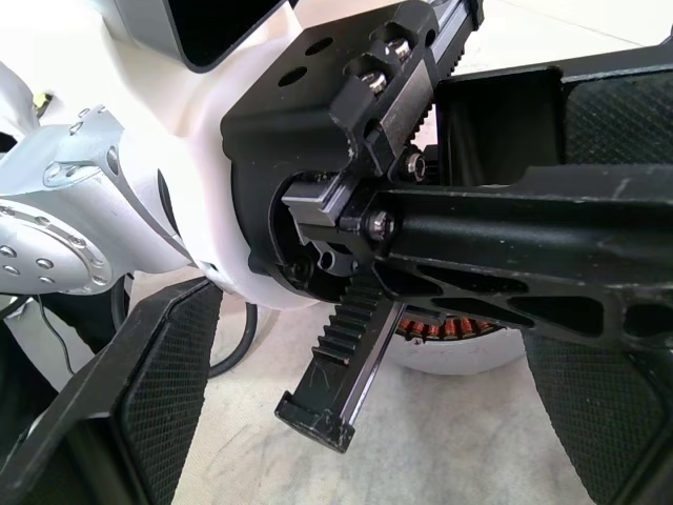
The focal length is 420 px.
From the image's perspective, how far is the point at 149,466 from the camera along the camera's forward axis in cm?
6.3

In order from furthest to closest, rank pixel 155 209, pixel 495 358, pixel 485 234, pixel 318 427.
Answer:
pixel 495 358
pixel 155 209
pixel 318 427
pixel 485 234

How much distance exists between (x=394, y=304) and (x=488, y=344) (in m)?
0.074

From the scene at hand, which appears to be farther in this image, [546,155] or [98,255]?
[98,255]

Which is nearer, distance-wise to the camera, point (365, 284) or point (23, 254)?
point (365, 284)

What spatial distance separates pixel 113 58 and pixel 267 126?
25 millimetres

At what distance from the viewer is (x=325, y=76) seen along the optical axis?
0.219 feet

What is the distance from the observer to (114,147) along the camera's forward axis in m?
0.107

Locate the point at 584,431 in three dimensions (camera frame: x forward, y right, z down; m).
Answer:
(0.070, 0.043, 0.031)

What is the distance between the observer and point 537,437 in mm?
146

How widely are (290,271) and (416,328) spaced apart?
0.078 metres

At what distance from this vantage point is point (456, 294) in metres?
0.069

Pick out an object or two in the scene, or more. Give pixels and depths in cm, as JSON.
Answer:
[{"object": "motor housing", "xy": [462, 356], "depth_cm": 14.9}]

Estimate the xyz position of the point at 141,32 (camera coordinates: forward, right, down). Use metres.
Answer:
(0.059, -0.027, -0.032)

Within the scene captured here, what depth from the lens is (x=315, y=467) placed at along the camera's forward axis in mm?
166

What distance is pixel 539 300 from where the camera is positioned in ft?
0.203

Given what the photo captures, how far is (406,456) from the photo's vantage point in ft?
0.516

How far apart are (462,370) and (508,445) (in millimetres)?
30
